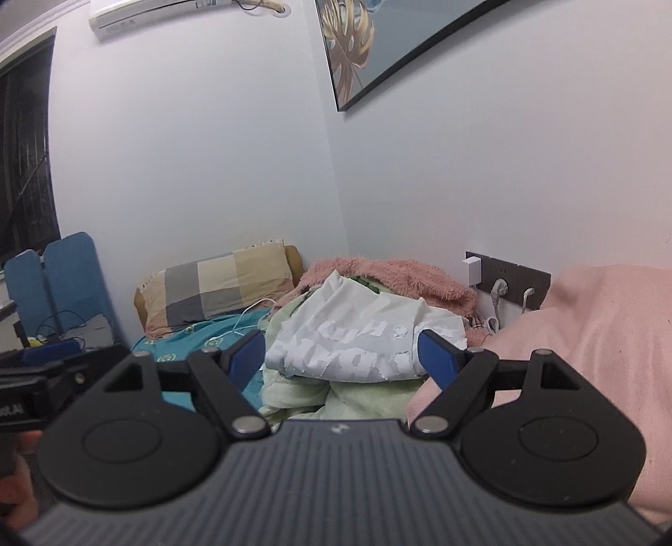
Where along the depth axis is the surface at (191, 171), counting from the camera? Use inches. 53.0 inches
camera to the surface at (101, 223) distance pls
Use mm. 1232 millimetres
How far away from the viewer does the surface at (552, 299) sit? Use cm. 34.2 centimetres
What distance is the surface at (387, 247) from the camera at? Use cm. 116.1 centimetres
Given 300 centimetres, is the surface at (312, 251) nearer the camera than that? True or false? true
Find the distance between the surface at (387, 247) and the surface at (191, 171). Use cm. 99.1 centimetres
